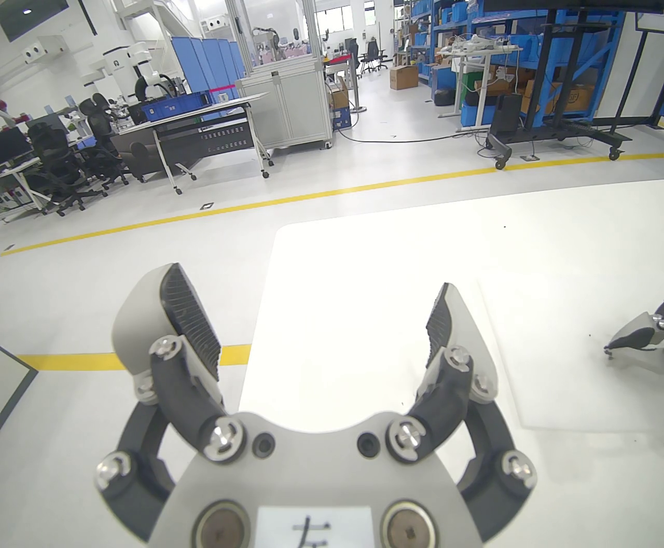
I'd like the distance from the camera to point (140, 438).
0.07 meters
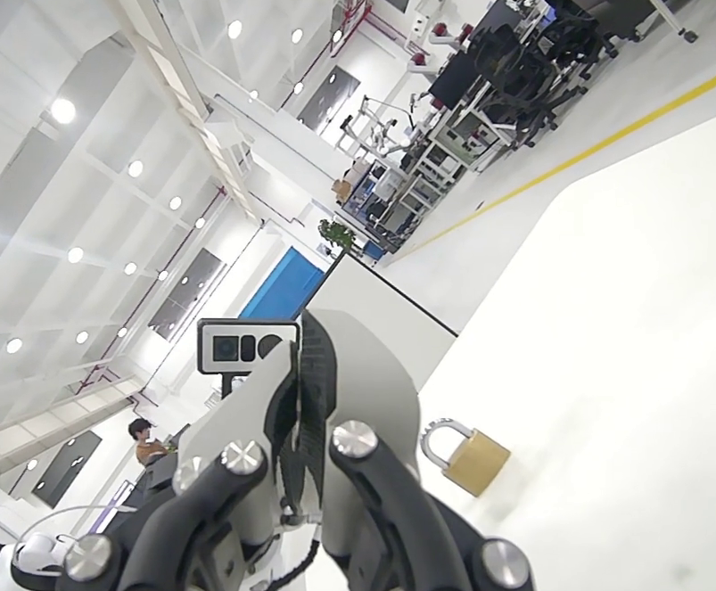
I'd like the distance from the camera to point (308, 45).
6.87 meters
